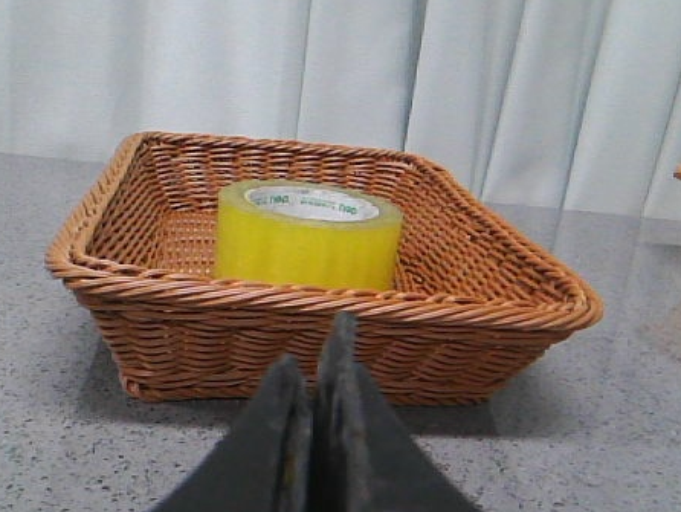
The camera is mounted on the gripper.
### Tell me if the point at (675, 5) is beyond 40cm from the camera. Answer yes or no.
yes

